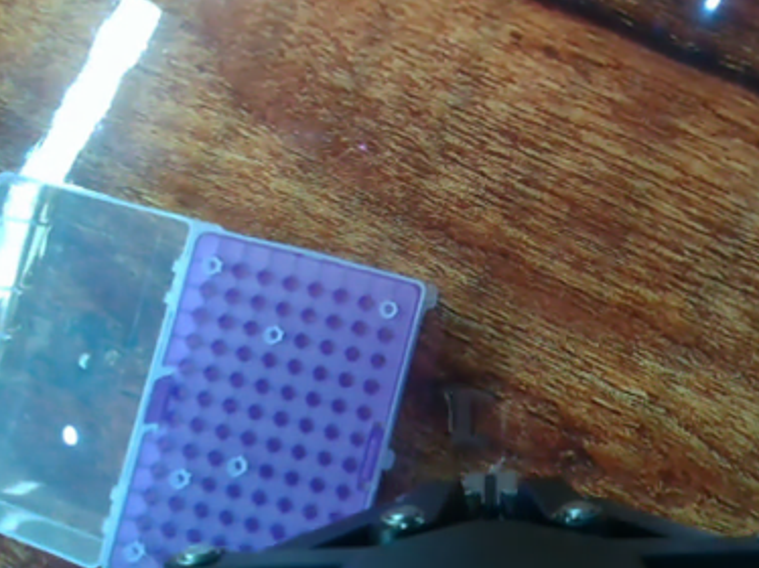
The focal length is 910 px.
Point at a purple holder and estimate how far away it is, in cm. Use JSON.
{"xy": [260, 457], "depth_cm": 30.7}
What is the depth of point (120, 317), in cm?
35.7
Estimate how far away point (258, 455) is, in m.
0.307
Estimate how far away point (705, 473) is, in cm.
34.3
